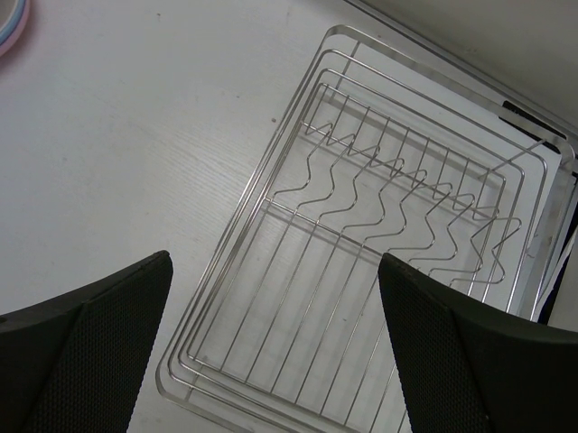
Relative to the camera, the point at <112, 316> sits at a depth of 10.0 centimeters.
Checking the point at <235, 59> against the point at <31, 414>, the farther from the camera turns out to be the point at <235, 59>.
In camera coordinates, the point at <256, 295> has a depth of 41.8 centimeters.
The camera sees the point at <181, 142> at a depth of 43.7 centimeters.
